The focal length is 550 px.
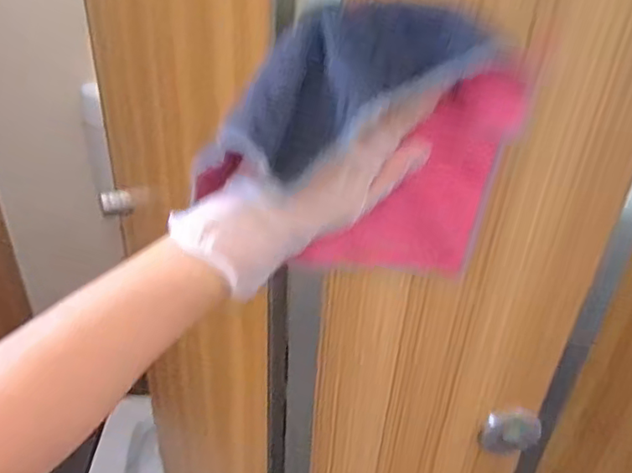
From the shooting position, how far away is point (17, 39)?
1.459 metres

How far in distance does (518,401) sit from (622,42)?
12.38 inches

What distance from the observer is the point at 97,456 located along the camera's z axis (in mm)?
1450

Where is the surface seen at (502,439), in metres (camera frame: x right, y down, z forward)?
(0.180, 0.196, 0.505)

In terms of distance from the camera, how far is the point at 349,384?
46.0 centimetres

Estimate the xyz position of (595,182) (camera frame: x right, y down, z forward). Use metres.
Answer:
(0.196, -0.038, 0.372)

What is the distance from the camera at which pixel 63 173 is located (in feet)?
5.463

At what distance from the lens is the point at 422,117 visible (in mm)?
330

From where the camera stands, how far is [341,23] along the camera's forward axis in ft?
0.948

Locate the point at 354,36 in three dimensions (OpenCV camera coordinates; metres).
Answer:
(0.021, -0.104, 0.291)

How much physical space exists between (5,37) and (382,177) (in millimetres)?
1421

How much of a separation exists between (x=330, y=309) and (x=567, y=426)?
2.676 feet

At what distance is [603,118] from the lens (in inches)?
13.81

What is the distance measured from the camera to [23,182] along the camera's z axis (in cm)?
160.5

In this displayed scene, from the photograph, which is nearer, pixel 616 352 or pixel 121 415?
pixel 616 352

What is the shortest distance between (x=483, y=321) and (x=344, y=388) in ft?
0.425

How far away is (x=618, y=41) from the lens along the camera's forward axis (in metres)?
0.325

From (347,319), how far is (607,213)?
0.209 metres

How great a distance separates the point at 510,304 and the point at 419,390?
11.2 cm

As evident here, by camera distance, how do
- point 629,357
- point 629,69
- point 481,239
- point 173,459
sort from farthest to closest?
point 173,459
point 629,357
point 481,239
point 629,69

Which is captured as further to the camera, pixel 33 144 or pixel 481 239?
pixel 33 144

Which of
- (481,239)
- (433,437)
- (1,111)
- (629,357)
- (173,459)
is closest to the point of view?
(481,239)
